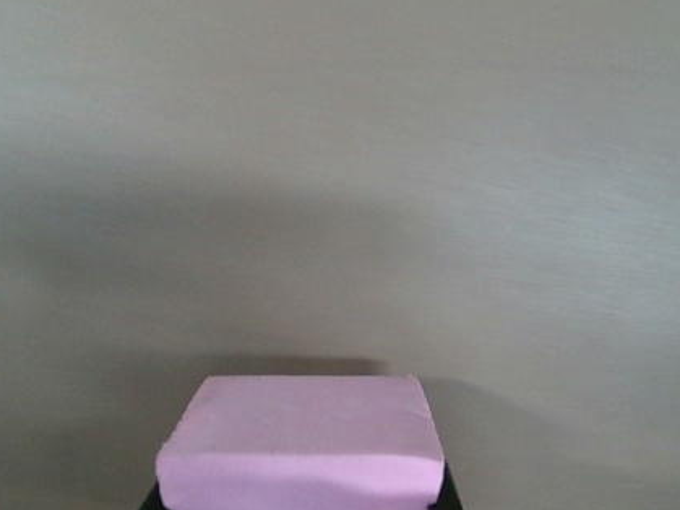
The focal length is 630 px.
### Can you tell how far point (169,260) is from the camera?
0.215m

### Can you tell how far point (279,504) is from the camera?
0.131m

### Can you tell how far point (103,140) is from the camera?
0.214m

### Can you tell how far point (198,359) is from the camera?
0.216m

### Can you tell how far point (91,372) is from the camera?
0.218m

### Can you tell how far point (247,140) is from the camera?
0.212m

